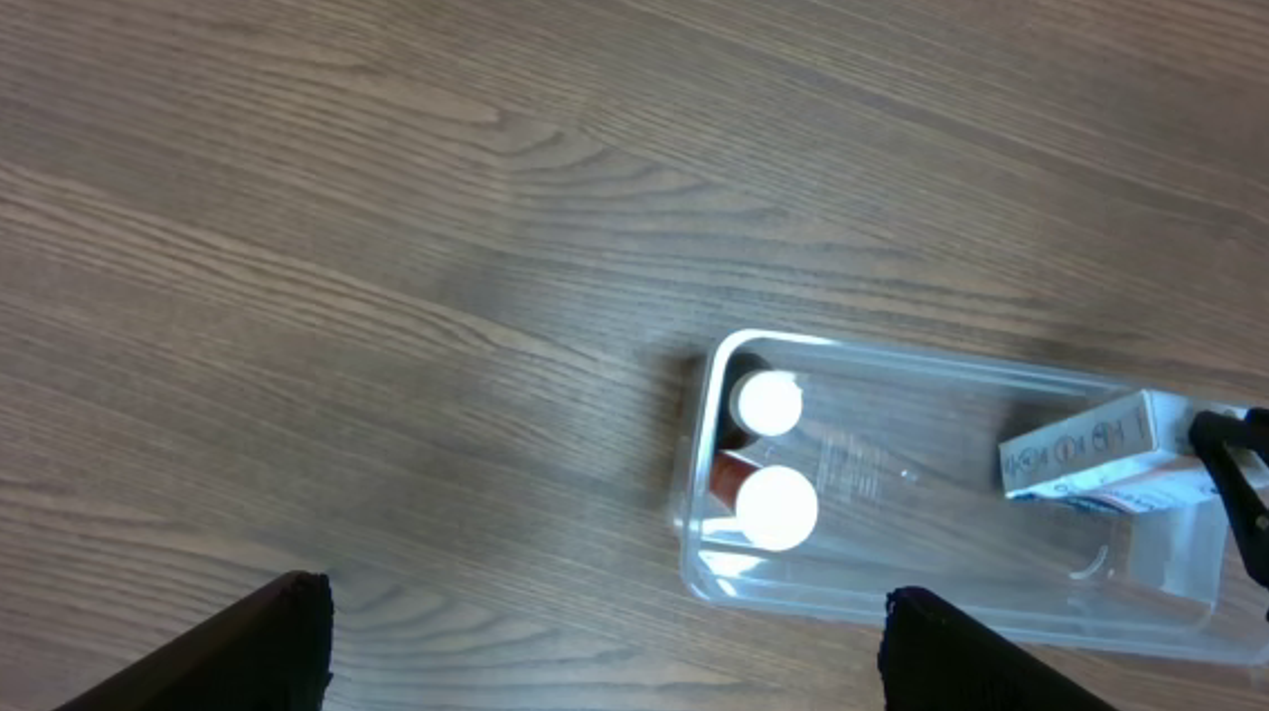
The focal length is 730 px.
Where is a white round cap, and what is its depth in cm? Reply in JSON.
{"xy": [777, 508], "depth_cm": 29.8}
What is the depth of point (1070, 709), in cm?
6.2
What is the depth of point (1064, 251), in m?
0.470
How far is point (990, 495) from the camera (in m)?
0.458
